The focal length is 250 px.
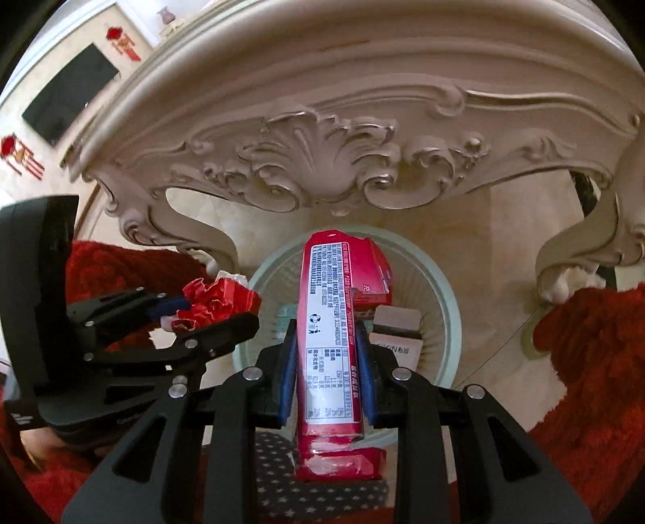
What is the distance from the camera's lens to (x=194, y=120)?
0.142 m

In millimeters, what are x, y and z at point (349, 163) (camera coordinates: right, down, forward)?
(17, -75, 172)

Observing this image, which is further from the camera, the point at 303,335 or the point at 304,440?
the point at 303,335

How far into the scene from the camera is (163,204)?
336 mm

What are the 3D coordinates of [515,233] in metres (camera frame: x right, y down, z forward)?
(0.411, -0.070, 0.420)

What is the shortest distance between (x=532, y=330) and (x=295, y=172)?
18.63 inches

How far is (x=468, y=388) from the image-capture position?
6.4cm

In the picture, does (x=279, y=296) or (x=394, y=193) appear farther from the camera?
(x=279, y=296)

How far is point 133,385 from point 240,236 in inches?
23.89

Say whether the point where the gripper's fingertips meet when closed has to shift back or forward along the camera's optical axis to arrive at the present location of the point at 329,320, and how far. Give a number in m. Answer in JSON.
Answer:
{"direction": "back", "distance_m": 0.024}

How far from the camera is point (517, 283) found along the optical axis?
387 mm

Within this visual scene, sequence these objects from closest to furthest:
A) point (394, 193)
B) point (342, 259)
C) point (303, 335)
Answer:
point (303, 335), point (342, 259), point (394, 193)

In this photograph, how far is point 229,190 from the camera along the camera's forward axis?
0.780ft

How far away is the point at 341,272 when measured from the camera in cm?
12.5

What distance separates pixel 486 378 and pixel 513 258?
24.7 cm

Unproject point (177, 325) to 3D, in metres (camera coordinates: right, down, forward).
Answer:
(-0.094, 0.038, 0.133)

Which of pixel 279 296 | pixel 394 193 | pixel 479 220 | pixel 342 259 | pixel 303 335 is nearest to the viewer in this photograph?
pixel 303 335

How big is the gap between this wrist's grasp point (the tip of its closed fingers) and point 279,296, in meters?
0.197

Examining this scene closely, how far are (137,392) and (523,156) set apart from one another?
0.269m

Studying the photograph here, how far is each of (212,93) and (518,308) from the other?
1.801 ft

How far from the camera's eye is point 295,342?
3.90 inches

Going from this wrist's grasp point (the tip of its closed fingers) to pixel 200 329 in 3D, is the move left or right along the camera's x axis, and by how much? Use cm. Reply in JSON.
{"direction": "left", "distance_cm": 6.6}

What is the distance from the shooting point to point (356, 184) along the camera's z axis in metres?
0.191

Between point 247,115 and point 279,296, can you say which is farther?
point 279,296

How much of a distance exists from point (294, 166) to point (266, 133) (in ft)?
0.127

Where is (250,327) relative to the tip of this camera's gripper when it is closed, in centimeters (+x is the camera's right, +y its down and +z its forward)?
(-4.5, 0.0, 0.6)

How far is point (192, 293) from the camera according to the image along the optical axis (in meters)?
0.149
